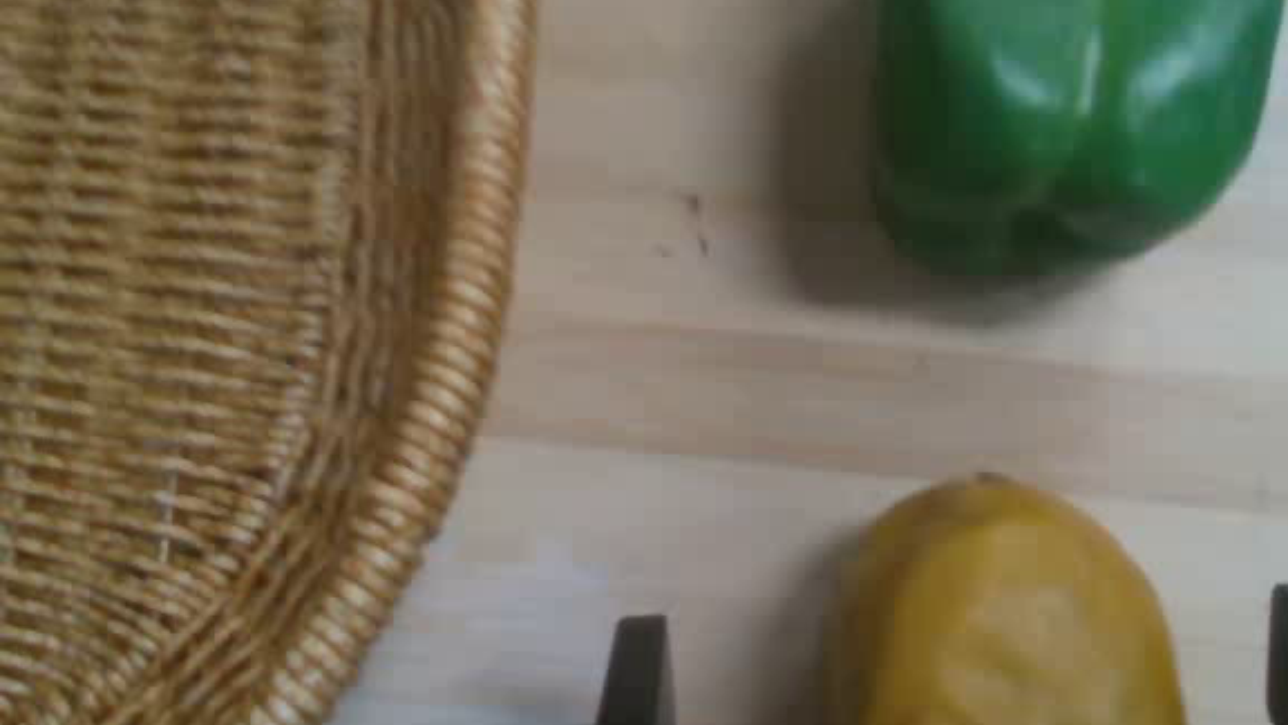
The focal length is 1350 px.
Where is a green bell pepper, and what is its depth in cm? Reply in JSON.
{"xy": [1074, 63], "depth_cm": 19.5}
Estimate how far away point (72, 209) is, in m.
0.25
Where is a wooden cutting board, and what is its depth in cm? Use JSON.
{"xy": [674, 397], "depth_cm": 24.7}
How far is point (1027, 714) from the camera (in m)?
0.18
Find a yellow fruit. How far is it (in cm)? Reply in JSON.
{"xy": [1007, 665], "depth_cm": 18.2}
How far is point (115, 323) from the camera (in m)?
0.25
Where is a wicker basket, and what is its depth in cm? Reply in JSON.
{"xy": [226, 330], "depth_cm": 24.6}
